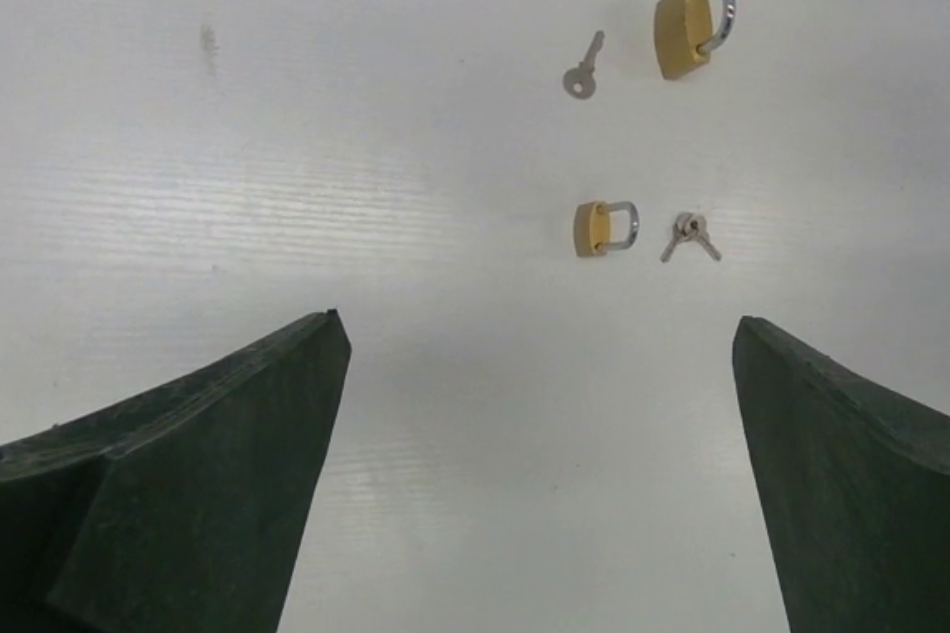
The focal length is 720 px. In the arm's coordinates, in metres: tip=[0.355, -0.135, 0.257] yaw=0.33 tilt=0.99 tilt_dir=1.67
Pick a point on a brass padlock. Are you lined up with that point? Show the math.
Brass padlock: at (685, 39)
Going straight down, the gripper lands at: (413, 305)
Gap right in the picture: about 0.144 m
Gap up in the picture: about 0.149 m
Picture right, in the arm's axes = (cos(yaw), sin(yaw)) = (cos(0.33), sin(0.33)) = (0.946, 0.324)
Picture up, in the arm's axes = (-sin(yaw), cos(yaw)) = (-0.324, 0.946)
Move = gap right * picture right + gap up * picture up = 0.144 * (0.946, 0.324) + 0.149 * (-0.324, 0.946) = (0.088, 0.188) m
Target = tip + move = (0.355, -0.135) + (0.088, 0.188) = (0.443, 0.053) m
Distance to move = sqrt(0.088^2 + 0.188^2) = 0.208 m
Lined up (within 0.02 m)? 0.208 >= 0.02, so no
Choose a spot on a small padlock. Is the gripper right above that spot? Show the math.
Small padlock: at (592, 215)
Going straight down, the gripper lands at: (413, 305)
Gap right in the picture: about 0.092 m
Gap up in the picture: about 0.050 m
Picture right, in the arm's axes = (cos(yaw), sin(yaw)) = (cos(0.33), sin(0.33)) = (0.946, 0.324)
Picture up, in the arm's axes = (-sin(yaw), cos(yaw)) = (-0.324, 0.946)
Move = gap right * picture right + gap up * picture up = 0.092 * (0.946, 0.324) + 0.050 * (-0.324, 0.946) = (0.071, 0.077) m
Target = tip + move = (0.355, -0.135) + (0.071, 0.077) = (0.426, -0.058) m
Distance to move = sqrt(0.071^2 + 0.077^2) = 0.105 m
Lined up (within 0.02 m)? 0.105 >= 0.02, so no
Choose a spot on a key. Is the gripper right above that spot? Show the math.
Key: at (582, 73)
Going straight down, the gripper lands at: (413, 305)
Gap right in the picture: about 0.095 m
Gap up in the picture: about 0.135 m
Picture right, in the arm's axes = (cos(yaw), sin(yaw)) = (cos(0.33), sin(0.33)) = (0.946, 0.324)
Picture up, in the arm's axes = (-sin(yaw), cos(yaw)) = (-0.324, 0.946)
Move = gap right * picture right + gap up * picture up = 0.095 * (0.946, 0.324) + 0.135 * (-0.324, 0.946) = (0.046, 0.158) m
Target = tip + move = (0.355, -0.135) + (0.046, 0.158) = (0.401, 0.023) m
Distance to move = sqrt(0.046^2 + 0.158^2) = 0.165 m
Lined up (within 0.02 m)? 0.165 >= 0.02, so no
